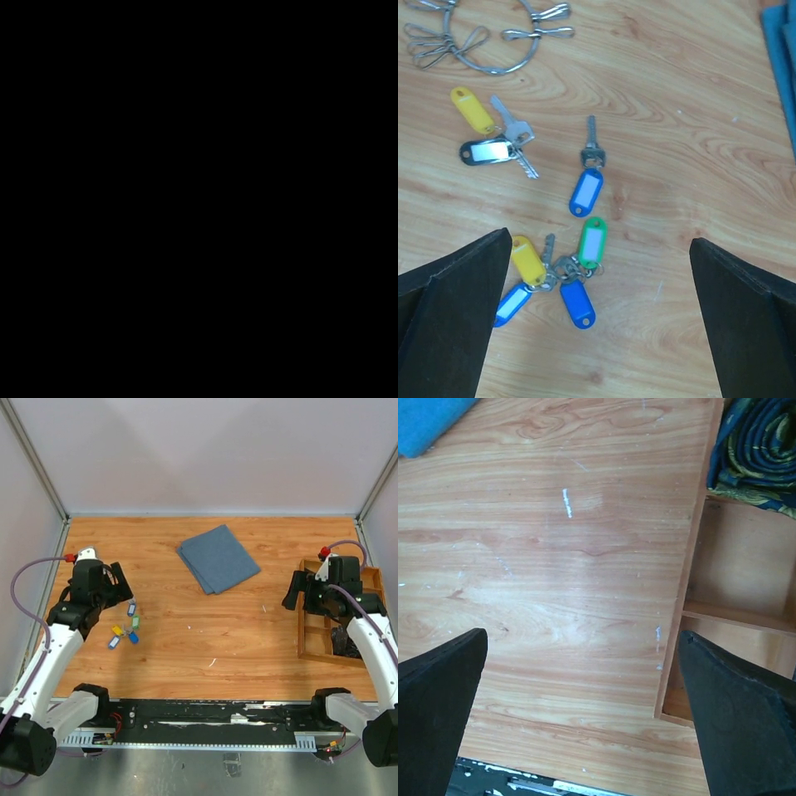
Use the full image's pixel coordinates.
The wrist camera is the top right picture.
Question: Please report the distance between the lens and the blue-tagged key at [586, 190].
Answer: 12in

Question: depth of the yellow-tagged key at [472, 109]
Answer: 11in

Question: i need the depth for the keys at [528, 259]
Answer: 12in

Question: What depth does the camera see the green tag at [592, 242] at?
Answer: 12in

